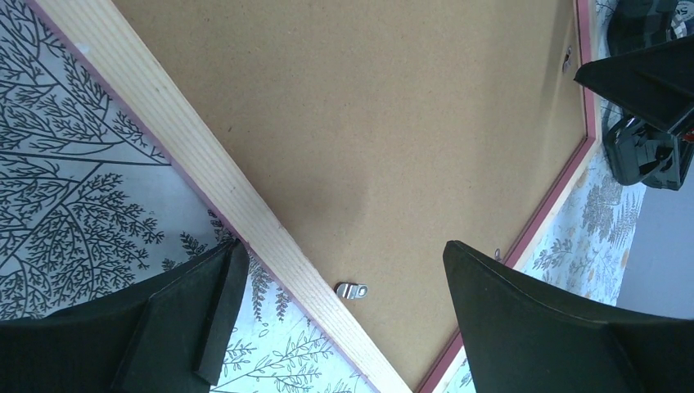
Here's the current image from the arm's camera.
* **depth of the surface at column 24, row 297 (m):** 0.11
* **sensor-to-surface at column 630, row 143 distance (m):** 0.42
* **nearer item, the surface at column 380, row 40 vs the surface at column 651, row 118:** surface at column 380, row 40
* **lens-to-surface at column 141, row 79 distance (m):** 0.12
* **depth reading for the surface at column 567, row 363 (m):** 0.07
